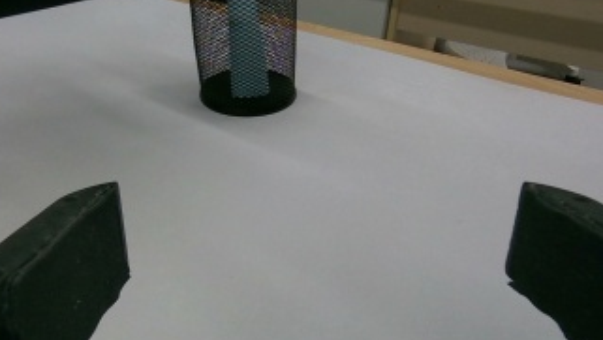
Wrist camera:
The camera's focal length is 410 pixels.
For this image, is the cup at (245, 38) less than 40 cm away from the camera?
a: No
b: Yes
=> b
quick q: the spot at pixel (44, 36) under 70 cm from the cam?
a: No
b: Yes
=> b
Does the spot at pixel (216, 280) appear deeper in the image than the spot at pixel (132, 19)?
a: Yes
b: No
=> b
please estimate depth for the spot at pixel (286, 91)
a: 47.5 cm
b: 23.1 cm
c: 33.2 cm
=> c
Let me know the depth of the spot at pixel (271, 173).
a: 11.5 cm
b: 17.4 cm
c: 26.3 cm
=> c
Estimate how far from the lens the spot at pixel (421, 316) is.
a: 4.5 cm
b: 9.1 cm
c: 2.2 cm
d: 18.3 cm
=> d
